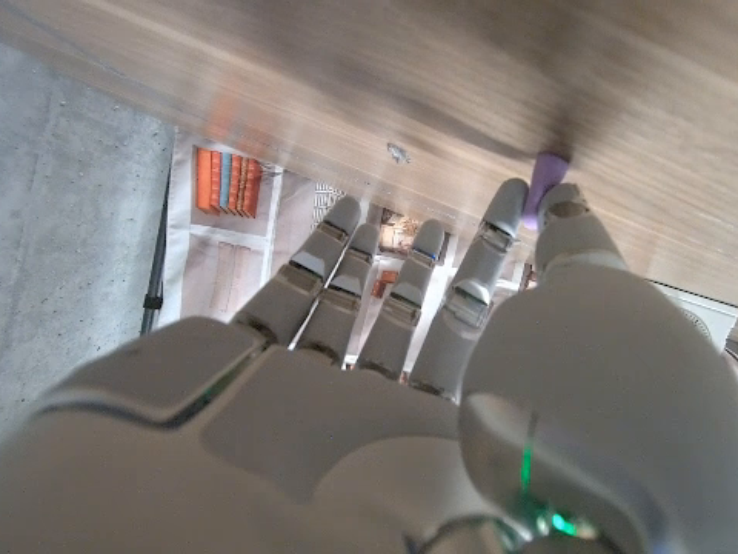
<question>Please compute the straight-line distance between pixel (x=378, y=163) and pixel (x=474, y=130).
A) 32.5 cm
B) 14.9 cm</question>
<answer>B) 14.9 cm</answer>
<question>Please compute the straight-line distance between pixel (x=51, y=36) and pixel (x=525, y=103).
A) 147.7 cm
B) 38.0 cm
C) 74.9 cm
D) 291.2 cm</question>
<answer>B) 38.0 cm</answer>
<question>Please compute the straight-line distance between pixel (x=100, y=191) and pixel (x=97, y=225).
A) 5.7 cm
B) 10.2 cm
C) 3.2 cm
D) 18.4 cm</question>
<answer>A) 5.7 cm</answer>
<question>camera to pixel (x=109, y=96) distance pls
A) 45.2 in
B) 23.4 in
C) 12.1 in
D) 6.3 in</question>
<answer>B) 23.4 in</answer>
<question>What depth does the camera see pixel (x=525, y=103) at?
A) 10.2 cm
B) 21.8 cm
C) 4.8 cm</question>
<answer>A) 10.2 cm</answer>
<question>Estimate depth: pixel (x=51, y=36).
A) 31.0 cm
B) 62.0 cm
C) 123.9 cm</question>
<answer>A) 31.0 cm</answer>
